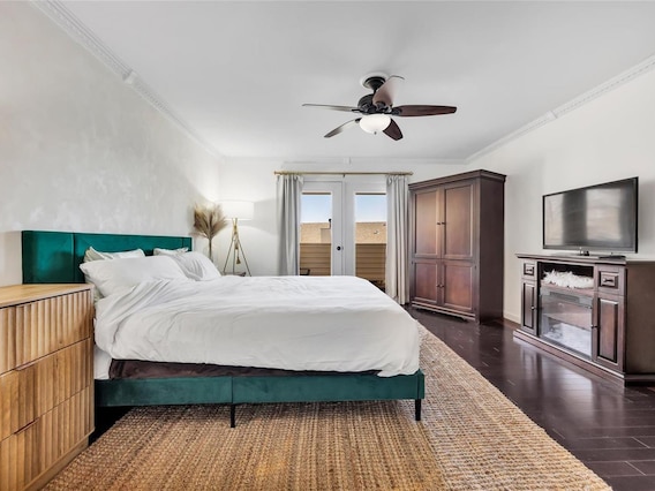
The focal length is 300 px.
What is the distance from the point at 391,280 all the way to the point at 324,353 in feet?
11.9

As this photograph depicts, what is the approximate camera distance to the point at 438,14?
193cm

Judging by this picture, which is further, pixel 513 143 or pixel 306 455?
pixel 513 143

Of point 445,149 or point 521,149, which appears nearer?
point 521,149

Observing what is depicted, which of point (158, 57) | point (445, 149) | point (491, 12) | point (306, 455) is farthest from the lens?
point (445, 149)

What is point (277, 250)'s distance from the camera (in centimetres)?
522

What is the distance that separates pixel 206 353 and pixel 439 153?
4660 millimetres

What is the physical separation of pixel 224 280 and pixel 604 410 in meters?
3.13

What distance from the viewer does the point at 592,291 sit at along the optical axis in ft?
8.49

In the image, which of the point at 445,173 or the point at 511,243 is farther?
the point at 445,173

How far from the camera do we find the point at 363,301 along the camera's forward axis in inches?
81.7

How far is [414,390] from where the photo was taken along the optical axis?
1815mm

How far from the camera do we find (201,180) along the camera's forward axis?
432 cm

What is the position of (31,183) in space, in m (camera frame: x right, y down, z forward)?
(-1.72, -0.36, 1.76)

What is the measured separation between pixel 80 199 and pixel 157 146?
1253 millimetres

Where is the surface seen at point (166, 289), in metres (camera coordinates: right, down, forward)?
(-1.10, 0.31, 2.08)

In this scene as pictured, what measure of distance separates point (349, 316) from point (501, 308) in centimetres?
340

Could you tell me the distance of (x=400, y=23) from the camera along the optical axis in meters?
2.01

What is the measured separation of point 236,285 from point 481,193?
3334 millimetres

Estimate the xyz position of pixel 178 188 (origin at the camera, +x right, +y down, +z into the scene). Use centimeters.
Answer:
(-178, -68, 362)

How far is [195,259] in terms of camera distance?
10.3 feet

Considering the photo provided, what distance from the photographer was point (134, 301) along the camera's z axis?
1796 millimetres

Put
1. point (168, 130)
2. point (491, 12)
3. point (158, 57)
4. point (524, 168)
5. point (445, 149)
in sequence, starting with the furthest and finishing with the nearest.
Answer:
point (445, 149), point (524, 168), point (168, 130), point (158, 57), point (491, 12)
